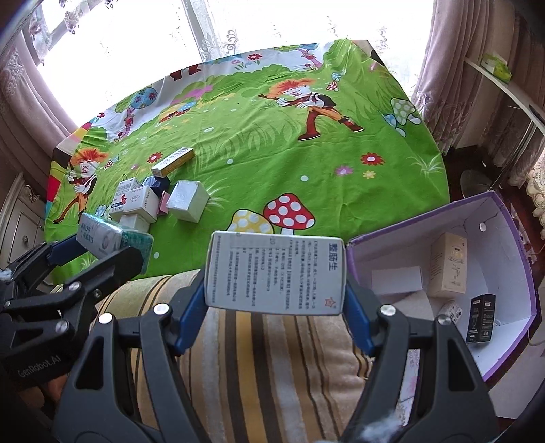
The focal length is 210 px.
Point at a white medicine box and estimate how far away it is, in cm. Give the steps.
Pixel: (276, 273)
Opposite edges: (272, 314), (278, 234)
Size in the image = sqrt((278 - 272)^2 + (314 - 234)^2) = 80 px
True size: about 3.9 cm
Depth = focal length * true size / size in the image = 210 * 3.9 / 80 = 10.2 cm
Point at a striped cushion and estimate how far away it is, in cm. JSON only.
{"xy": [266, 368], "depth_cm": 10.1}
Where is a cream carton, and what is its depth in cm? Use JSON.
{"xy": [448, 269], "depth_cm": 22.5}
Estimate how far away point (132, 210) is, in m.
0.251
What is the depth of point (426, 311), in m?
0.226
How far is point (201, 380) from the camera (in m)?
0.091
